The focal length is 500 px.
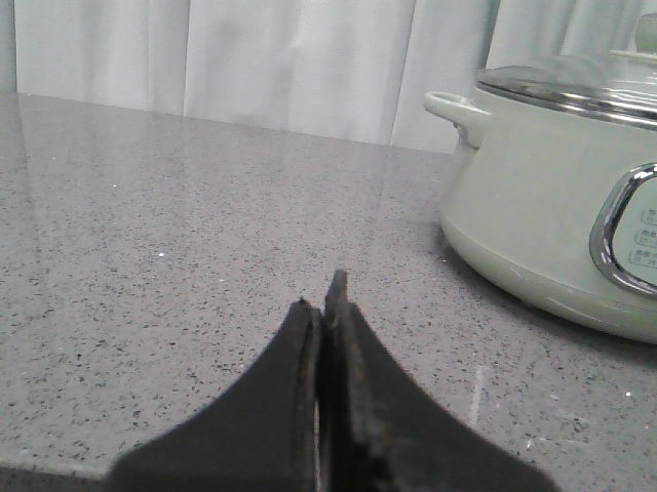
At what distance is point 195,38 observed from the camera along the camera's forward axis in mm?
728

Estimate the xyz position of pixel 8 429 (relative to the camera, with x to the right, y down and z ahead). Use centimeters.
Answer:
(-12.5, 8.0, 19.7)

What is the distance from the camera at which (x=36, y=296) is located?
0.929 feet

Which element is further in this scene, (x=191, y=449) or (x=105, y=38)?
(x=105, y=38)

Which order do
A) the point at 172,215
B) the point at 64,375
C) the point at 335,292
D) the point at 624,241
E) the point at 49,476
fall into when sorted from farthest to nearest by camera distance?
the point at 172,215 → the point at 624,241 → the point at 64,375 → the point at 49,476 → the point at 335,292

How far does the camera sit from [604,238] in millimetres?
278

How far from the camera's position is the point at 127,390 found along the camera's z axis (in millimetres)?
224

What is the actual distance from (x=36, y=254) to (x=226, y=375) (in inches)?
6.81

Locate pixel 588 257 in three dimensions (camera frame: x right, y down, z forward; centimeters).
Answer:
(14.7, 2.0, 28.7)

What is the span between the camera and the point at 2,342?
24.3 cm

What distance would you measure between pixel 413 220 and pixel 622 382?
23.4 cm

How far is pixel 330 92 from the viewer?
75.9cm

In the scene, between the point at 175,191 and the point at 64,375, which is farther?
the point at 175,191

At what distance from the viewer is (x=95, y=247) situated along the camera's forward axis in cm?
34.7

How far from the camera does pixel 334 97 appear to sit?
0.762 m

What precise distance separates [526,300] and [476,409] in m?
0.113

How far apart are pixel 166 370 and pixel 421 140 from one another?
2.007 feet

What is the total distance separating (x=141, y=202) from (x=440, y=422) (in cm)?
40.6

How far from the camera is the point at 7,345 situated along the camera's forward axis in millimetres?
242

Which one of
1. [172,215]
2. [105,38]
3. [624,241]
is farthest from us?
[105,38]

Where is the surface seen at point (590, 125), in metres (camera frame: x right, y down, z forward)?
(0.143, -0.053, 0.277)

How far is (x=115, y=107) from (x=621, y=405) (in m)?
0.764
